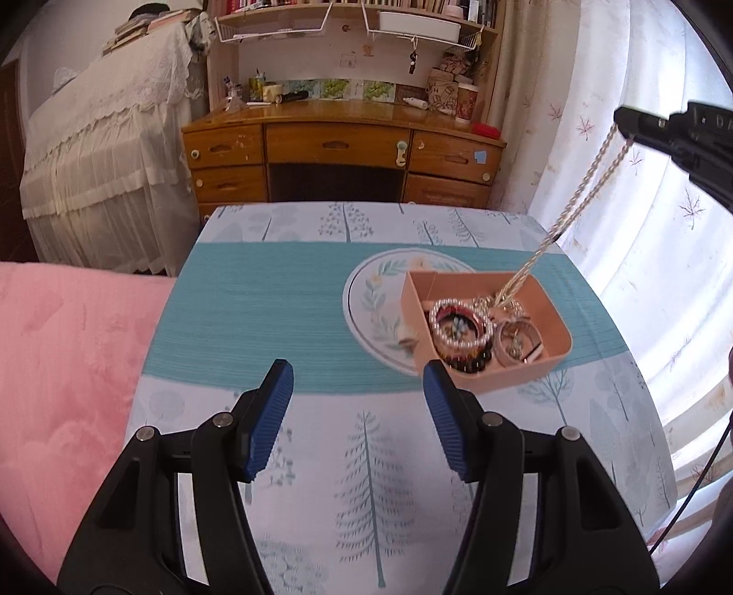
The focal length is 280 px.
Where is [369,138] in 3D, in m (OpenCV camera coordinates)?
(0.033, -0.490, 0.834)

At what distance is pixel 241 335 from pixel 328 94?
52.11 inches

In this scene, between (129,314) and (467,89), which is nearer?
(129,314)

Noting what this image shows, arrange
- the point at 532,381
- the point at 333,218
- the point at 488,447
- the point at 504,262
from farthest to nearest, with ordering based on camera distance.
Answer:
the point at 333,218, the point at 504,262, the point at 532,381, the point at 488,447

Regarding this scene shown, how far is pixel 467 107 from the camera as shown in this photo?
899 millimetres

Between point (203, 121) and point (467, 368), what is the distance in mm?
1124

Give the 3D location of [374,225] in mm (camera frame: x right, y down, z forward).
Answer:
(23, -99, 443)

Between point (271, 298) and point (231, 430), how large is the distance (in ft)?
0.859

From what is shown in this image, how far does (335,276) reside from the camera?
1.165 ft

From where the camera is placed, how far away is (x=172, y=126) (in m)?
0.804

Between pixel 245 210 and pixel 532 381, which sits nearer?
pixel 532 381

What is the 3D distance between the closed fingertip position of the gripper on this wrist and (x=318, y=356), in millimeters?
151

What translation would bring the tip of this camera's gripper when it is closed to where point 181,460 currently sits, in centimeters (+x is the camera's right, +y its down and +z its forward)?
(-5.2, 1.6, -7.2)

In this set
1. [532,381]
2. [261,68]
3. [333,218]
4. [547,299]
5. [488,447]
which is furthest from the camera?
[261,68]

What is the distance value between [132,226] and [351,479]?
1305mm

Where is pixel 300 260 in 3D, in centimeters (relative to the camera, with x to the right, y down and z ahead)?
(-8.0, -3.7, 37.3)

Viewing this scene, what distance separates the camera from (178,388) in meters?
0.227

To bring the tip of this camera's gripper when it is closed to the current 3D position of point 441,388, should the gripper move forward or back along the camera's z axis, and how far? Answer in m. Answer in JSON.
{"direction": "back", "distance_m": 0.037}

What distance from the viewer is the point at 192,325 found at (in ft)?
0.928

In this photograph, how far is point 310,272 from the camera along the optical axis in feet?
1.170

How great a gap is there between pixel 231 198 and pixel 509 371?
1.083 metres

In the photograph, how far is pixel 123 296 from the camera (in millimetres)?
451

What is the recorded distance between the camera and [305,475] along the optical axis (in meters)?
0.188

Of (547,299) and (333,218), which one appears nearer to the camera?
(547,299)

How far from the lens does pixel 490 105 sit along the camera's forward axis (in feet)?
2.867

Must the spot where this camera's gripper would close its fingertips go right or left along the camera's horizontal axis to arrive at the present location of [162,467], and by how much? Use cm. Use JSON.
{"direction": "left", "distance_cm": 5.6}

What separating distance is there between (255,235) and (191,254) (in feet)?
0.347
